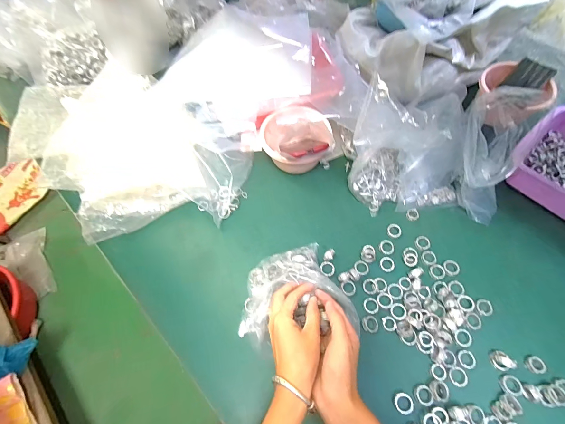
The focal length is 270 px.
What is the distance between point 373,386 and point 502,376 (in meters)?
0.209

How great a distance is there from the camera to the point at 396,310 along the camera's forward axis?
491 millimetres

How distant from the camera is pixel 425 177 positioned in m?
0.582

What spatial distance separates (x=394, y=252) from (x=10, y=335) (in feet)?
4.348

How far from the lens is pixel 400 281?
50.5 centimetres

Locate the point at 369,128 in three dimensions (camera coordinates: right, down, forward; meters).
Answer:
(0.158, -0.152, 0.496)

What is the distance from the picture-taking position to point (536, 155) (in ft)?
1.977

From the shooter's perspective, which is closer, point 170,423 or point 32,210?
point 170,423

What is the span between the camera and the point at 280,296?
1.251 feet

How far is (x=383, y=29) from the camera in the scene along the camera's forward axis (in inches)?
26.52

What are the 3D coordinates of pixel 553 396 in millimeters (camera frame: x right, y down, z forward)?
(406, 277, 411)

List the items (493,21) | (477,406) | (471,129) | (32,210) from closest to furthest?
(477,406) → (471,129) → (493,21) → (32,210)

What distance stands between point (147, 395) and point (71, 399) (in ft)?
1.023

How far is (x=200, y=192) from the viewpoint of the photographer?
1.955 ft

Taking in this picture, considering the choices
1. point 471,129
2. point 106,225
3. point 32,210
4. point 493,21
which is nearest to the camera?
point 471,129

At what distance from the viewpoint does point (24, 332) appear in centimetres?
114.0

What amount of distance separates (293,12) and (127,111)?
513mm

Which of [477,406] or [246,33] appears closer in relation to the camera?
[477,406]

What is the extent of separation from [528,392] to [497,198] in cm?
33.8

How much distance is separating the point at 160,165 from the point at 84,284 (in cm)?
93.7

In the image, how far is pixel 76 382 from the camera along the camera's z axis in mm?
1099

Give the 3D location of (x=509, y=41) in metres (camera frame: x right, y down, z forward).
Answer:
(0.604, -0.453, 0.729)

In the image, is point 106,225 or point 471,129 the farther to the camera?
point 106,225
